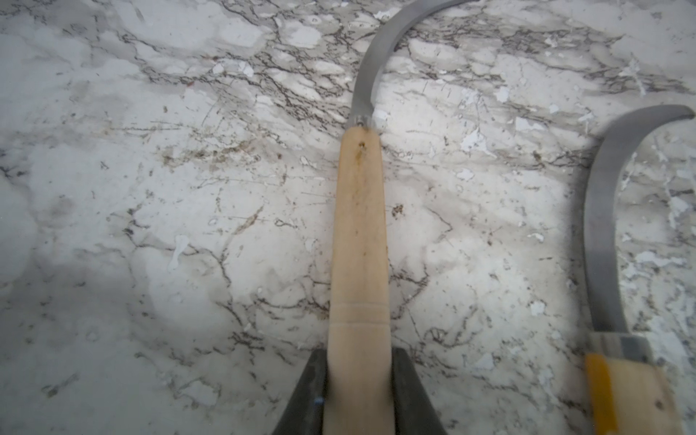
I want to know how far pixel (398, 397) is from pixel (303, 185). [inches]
3.6 inches.
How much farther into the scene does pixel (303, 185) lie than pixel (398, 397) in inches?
2.2 inches.
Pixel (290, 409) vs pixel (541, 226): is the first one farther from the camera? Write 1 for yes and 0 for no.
0
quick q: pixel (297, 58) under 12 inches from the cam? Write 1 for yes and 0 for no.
1
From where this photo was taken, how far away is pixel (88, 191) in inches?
4.7 inches.
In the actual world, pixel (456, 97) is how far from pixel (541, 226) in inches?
3.2 inches.
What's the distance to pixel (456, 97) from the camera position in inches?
5.8 inches.
